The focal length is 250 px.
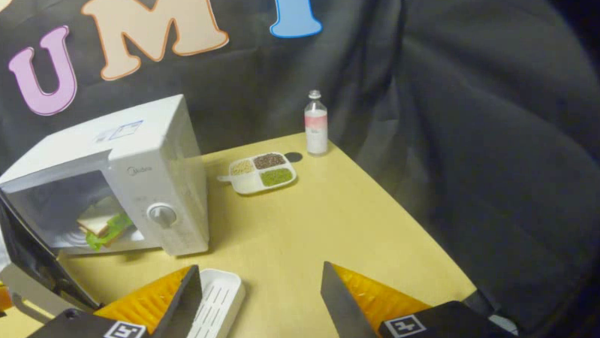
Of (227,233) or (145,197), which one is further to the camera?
(227,233)

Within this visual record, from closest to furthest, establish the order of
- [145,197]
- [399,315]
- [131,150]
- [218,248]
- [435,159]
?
[399,315]
[131,150]
[145,197]
[218,248]
[435,159]

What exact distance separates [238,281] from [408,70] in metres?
0.886

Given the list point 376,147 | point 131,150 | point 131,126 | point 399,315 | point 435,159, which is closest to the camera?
point 399,315

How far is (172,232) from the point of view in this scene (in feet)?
1.084

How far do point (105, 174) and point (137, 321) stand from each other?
0.303 metres

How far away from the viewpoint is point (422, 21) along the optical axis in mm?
596

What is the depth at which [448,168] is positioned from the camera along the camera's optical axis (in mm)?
756

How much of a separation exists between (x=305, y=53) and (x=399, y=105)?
0.427 metres

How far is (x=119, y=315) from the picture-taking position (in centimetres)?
6.2

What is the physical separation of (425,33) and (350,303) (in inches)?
35.26

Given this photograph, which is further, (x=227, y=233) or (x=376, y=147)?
(x=376, y=147)

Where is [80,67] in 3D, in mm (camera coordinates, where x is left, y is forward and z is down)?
(575, 385, -329)

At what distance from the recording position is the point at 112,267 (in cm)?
33.3

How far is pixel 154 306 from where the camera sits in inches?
3.12

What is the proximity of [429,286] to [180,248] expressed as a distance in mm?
428

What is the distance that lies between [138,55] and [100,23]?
178 millimetres

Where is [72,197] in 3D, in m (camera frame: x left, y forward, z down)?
(0.608, 0.427, 0.091)

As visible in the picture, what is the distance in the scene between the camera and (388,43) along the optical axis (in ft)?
2.295

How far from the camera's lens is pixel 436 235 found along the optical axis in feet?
2.857

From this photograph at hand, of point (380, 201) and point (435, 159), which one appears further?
point (435, 159)

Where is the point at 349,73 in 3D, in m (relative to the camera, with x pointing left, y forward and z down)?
(-0.174, 0.719, -0.350)

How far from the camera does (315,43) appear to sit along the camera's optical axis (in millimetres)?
628
